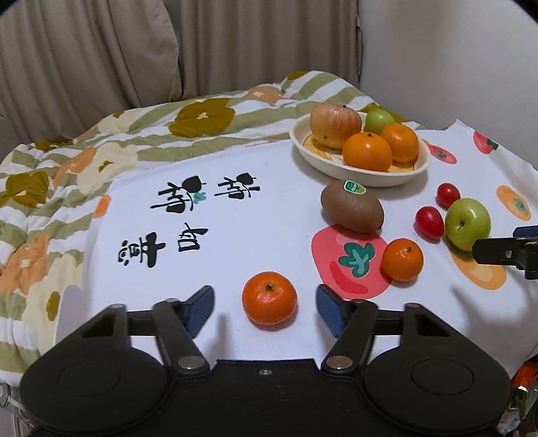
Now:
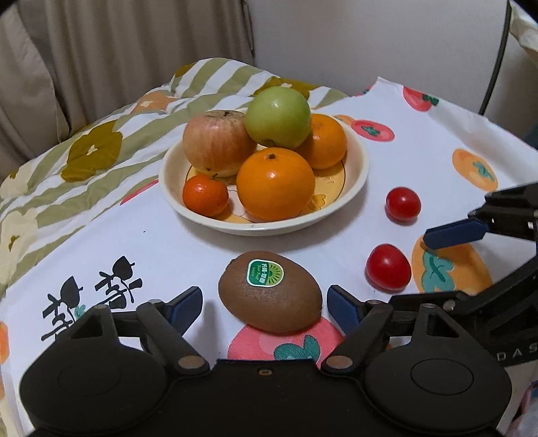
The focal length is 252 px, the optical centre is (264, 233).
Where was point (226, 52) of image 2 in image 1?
[335, 69]
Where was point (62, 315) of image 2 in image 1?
[180, 195]
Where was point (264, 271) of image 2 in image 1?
[354, 186]
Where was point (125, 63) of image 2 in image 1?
[244, 53]
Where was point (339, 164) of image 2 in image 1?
[410, 162]
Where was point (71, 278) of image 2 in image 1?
[196, 177]
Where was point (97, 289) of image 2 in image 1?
[219, 186]
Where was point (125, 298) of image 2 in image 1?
[244, 194]
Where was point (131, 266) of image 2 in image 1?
[253, 178]
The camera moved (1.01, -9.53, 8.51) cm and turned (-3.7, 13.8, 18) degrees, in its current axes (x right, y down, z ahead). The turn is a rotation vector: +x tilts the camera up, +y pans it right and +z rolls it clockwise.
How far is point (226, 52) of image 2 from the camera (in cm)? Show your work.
Match in image 1: (335, 69)
Lens distortion: too large to triangulate
Depth by eye: about 112.6 cm
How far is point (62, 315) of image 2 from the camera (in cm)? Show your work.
Match in image 1: (180, 195)
Lens distortion: too large to triangulate
Depth by eye: about 16.9 cm
